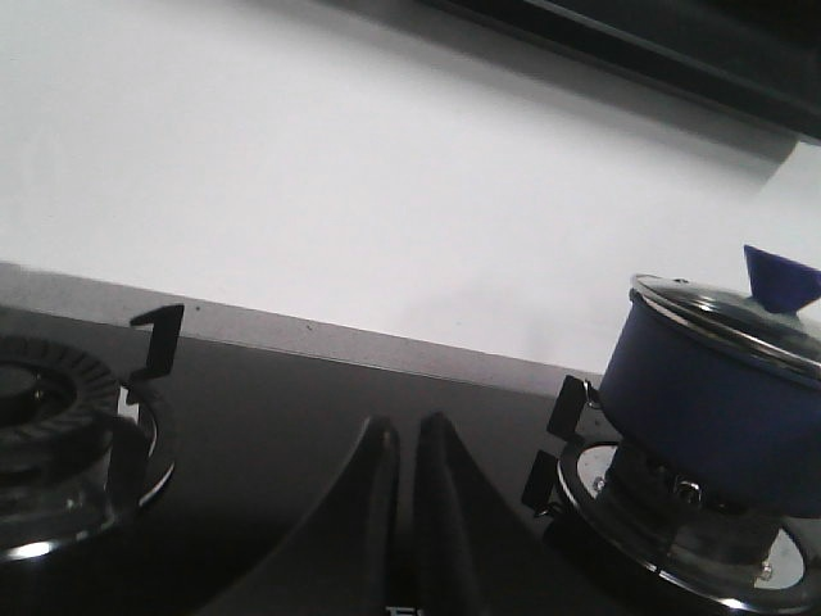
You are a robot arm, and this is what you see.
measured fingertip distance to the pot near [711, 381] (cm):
28.3
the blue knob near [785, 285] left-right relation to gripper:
right
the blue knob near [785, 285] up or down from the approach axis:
down
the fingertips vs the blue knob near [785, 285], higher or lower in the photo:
lower
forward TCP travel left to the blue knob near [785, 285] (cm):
25.1
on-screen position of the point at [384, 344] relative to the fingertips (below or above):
above
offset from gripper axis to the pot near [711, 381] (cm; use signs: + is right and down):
(16.6, 10.0)
